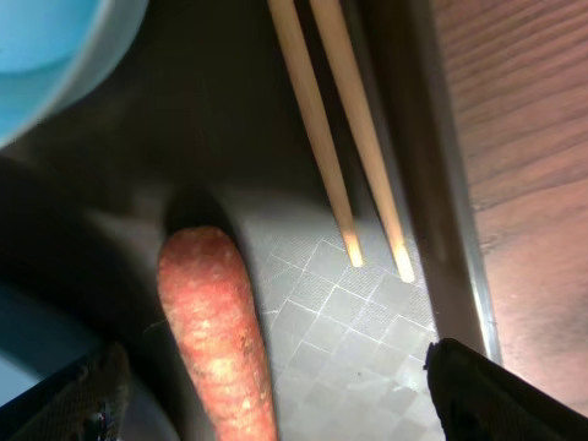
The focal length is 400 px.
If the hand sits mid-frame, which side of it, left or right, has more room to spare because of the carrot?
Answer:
right
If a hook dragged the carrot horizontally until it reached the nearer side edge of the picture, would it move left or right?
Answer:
left
